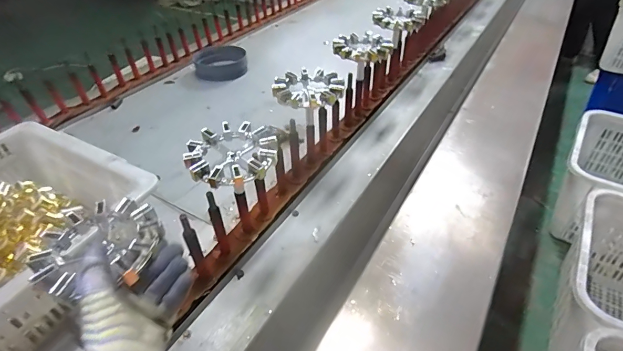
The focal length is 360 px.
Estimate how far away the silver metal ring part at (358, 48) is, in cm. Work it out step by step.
Edge pixels: (331, 47), (393, 47)
Actual size: about 13.4 cm
Apparent size = 393 - 331 = 62 px
Distance = focal length * actual size / apparent size = 360 * 13.4 / 62 = 77.8 cm
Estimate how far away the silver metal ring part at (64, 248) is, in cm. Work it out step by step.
Edge pixels: (29, 277), (165, 232)
Actual size: about 15.1 cm
Apparent size = sqrt((165 - 29)^2 + (277 - 232)^2) = 143 px
Distance = focal length * actual size / apparent size = 360 * 15.1 / 143 = 38.0 cm
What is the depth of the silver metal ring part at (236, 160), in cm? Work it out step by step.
Edge pixels: (182, 154), (276, 154)
Actual size: about 13.4 cm
Apparent size = 276 - 182 = 94 px
Distance = focal length * actual size / apparent size = 360 * 13.4 / 94 = 51.3 cm
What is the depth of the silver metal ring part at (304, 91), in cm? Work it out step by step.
Edge pixels: (271, 87), (345, 89)
Actual size: about 13.2 cm
Apparent size = sqrt((345 - 271)^2 + (89 - 87)^2) = 74 px
Distance = focal length * actual size / apparent size = 360 * 13.2 / 74 = 64.2 cm
